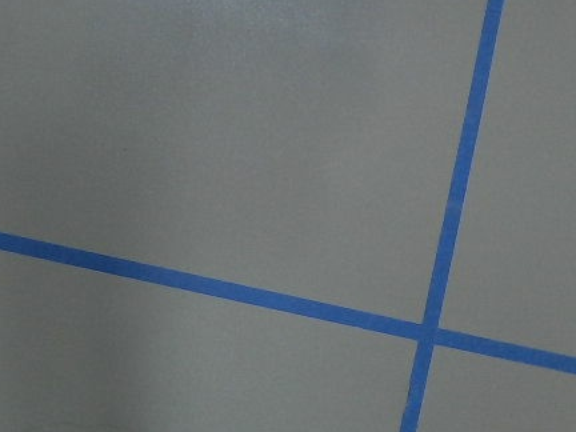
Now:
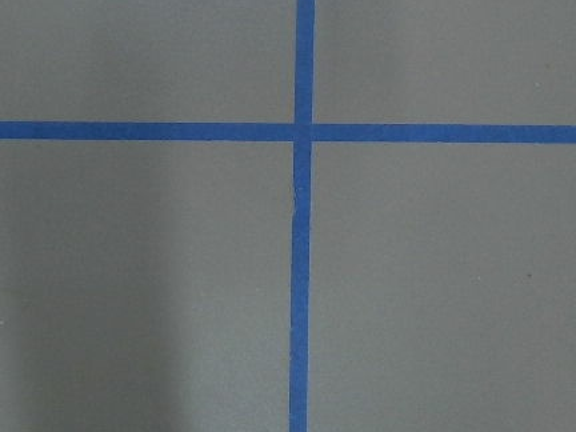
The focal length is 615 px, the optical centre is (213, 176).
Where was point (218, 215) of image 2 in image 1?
[336, 396]
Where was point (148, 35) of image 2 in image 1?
[307, 216]
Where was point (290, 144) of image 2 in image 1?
[413, 343]
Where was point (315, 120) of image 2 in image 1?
[441, 325]
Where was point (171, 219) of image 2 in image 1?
[292, 391]
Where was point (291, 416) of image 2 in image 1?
out of view
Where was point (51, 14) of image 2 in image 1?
[222, 178]
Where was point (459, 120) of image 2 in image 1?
[566, 351]
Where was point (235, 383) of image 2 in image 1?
out of view
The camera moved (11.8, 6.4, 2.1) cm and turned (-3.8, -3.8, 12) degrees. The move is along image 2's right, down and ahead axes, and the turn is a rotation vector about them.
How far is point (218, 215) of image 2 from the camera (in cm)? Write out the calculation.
Match in image 1: (336, 396)
Lens distortion: small
Without the rotation = (336, 396) rotated by (3.8, 3.8, -12) degrees = (415, 320)
Disparity in x = 415 - 218 = 197 px
Pixels from centre = 415 - 213 = 202 px
Depth = (focal length * move right - pixels from centre * move ahead) / disparity = (615 * 11.8 - 202 * 2.1) / 197 = (7257 - 424.2) / 197 = 6832.8 / 197 = 34.7 cm
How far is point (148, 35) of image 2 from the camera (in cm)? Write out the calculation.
Match in image 1: (307, 216)
Lens distortion: small
Without the rotation = (307, 216) rotated by (3.8, 3.8, -12) degrees = (351, 151)
Disparity in x = 351 - 148 = 203 px
Pixels from centre = 351 - 213 = 138 px
Depth = (focal length * move right - pixels from centre * move ahead) / disparity = (615 * 11.8 - 138 * 2.1) / 203 = (7257 - 289.8) / 203 = 6967.2 / 203 = 34.3 cm
